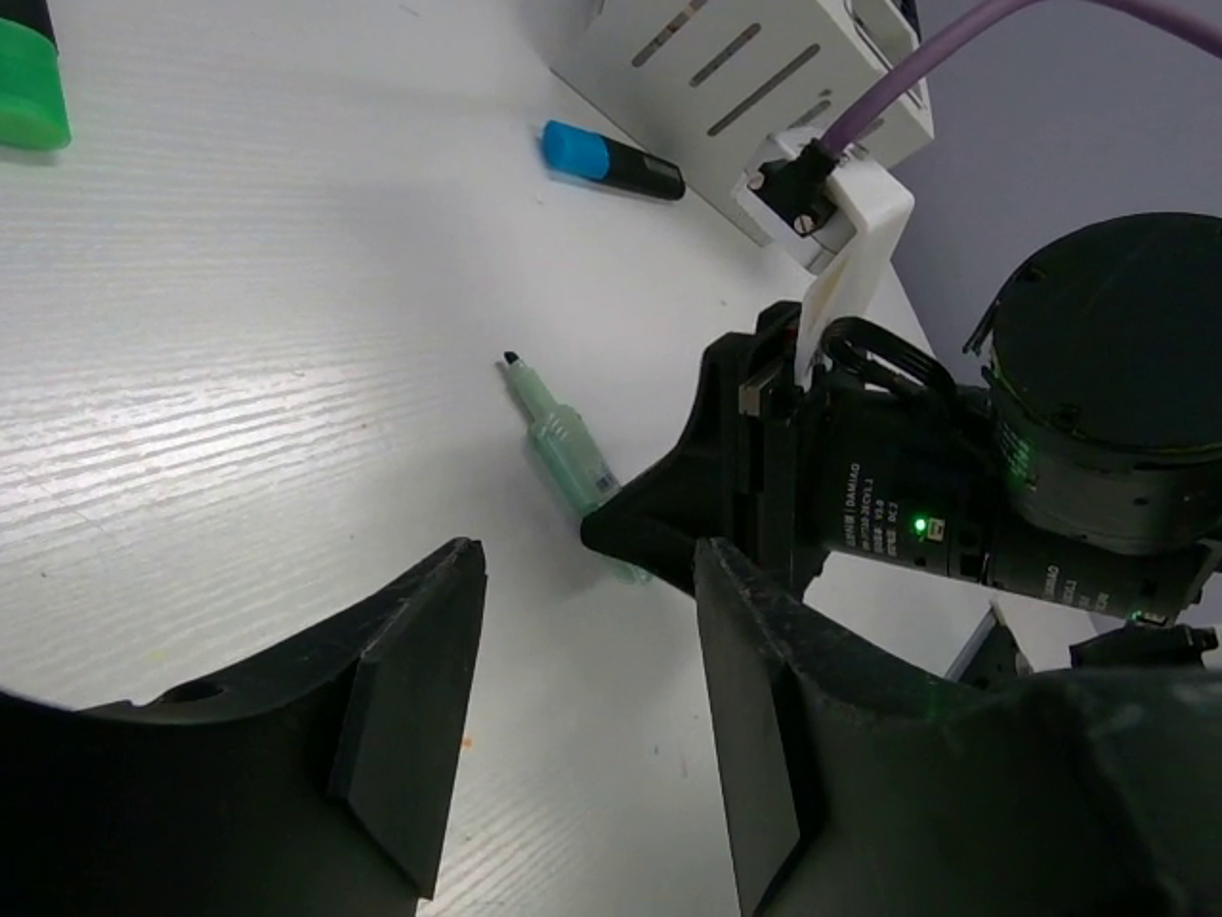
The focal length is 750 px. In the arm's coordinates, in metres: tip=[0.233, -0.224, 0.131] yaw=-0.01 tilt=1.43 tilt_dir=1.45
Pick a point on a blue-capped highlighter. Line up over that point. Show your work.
Blue-capped highlighter: at (575, 151)
Where the gripper would land: (341, 667)
Gap right in the picture ≈ 0.064 m
Gap up in the picture ≈ 0.269 m
Picture right, in the arm's axes = (cos(yaw), sin(yaw)) = (cos(-0.01), sin(-0.01)) = (1.000, -0.010)
Picture up, in the arm's axes = (-sin(yaw), cos(yaw)) = (0.010, 1.000)
Move = gap right × picture right + gap up × picture up = 0.064 × (1.000, -0.010) + 0.269 × (0.010, 1.000) = (0.067, 0.268) m
Target = tip + move = (0.233, -0.224) + (0.067, 0.268) = (0.300, 0.044) m
Distance to move = √(0.067² + 0.268²) = 0.276 m
Lined up before the move (within 0.02 m)? 0.276 ≥ 0.02, so no
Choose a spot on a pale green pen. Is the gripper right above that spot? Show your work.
Pale green pen: at (562, 440)
Where the gripper would land: (341, 667)
Gap right in the picture ≈ 0.072 m
Gap up in the picture ≈ 0.104 m
Picture right, in the arm's axes = (cos(yaw), sin(yaw)) = (cos(-0.01), sin(-0.01)) = (1.000, -0.010)
Picture up, in the arm's axes = (-sin(yaw), cos(yaw)) = (0.010, 1.000)
Move = gap right × picture right + gap up × picture up = 0.072 × (1.000, -0.010) + 0.104 × (0.010, 1.000) = (0.073, 0.103) m
Target = tip + move = (0.233, -0.224) + (0.073, 0.103) = (0.306, -0.121) m
Distance to move = √(0.073² + 0.103²) = 0.126 m
Lined up (within 0.02 m)? 0.126 ≥ 0.02, so no
